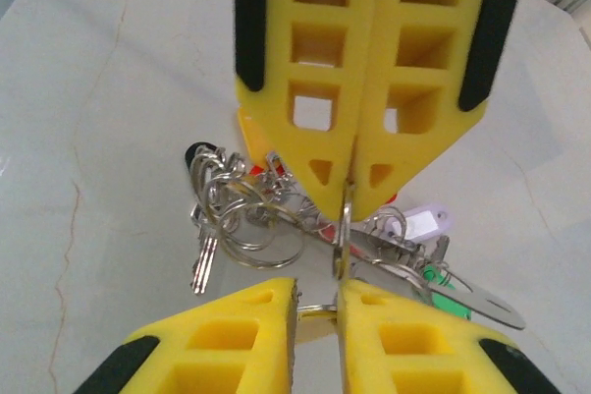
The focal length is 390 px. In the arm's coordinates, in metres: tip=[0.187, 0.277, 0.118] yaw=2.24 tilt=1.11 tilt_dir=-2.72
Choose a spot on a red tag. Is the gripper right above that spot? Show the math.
Red tag: pixel (258, 169)
Going straight down, the gripper lands at: (211, 348)
Offset right in the image ≈ 0.012 m
Offset up in the image ≈ 0.096 m
Image right, in the arm's axes = (cos(yaw), sin(yaw)) = (cos(2.24), sin(2.24)) = (-0.620, 0.784)
Image up, in the arm's axes = (-sin(yaw), cos(yaw)) = (-0.784, -0.620)
Move = offset right × image right + offset up × image up = 0.012 × (-0.620, 0.784) + 0.096 × (-0.784, -0.620) = (-0.083, -0.050) m
Goal = tip + move = (0.187, 0.277) + (-0.083, -0.050) = (0.104, 0.227) m
Distance to move = √((-0.083)² + (-0.050)²) = 0.097 m
Lined up (within 0.02 m)? 0.097 ≥ 0.02, so no
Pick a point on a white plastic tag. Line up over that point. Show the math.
White plastic tag: pixel (424, 217)
Going straight down, the gripper lands at: (211, 348)
Offset right in the image ≈ 0.131 m
Offset up in the image ≈ 0.089 m
Image right, in the arm's axes = (cos(yaw), sin(yaw)) = (cos(2.24), sin(2.24)) = (-0.620, 0.784)
Image up, in the arm's axes = (-sin(yaw), cos(yaw)) = (-0.784, -0.620)
Move = offset right × image right + offset up × image up = 0.131 × (-0.620, 0.784) + 0.089 × (-0.784, -0.620) = (-0.151, 0.048) m
Goal = tip + move = (0.187, 0.277) + (-0.151, 0.048) = (0.036, 0.325) m
Distance to move = √((-0.151)² + 0.048²) = 0.158 m
Lined up to begin with (within 0.02 m)? 0.158 ≥ 0.02, so no
